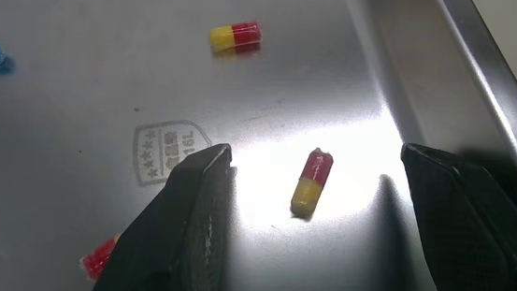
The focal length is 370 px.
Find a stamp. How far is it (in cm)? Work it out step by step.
Position in the image: (161, 143)
Edges: (133, 157), (210, 144)
Apparent span = sqrt((210 - 133)^2 + (157 - 144)^2) = 78 px
True span: about 2.4 cm
Depth = focal length * true span / apparent span = 370 * 2.4 / 78 = 11.4 cm
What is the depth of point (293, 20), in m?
0.142
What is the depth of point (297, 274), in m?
0.101
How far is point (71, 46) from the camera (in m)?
0.133
